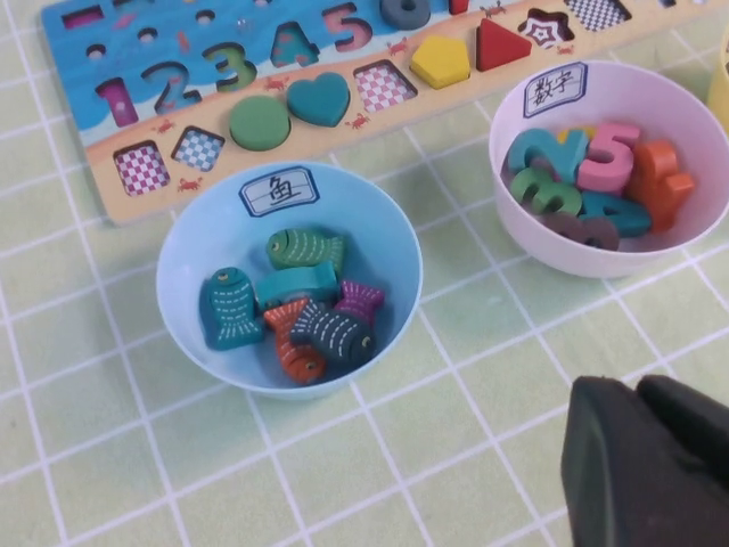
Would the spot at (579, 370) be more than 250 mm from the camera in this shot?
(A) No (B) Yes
(B) Yes
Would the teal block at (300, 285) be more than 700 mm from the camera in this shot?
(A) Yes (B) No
(B) No
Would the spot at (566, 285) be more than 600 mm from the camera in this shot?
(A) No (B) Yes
(A) No
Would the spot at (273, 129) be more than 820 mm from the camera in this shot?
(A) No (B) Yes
(A) No
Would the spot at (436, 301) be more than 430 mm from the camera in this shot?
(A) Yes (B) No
(B) No
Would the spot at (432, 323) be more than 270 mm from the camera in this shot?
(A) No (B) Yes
(B) Yes
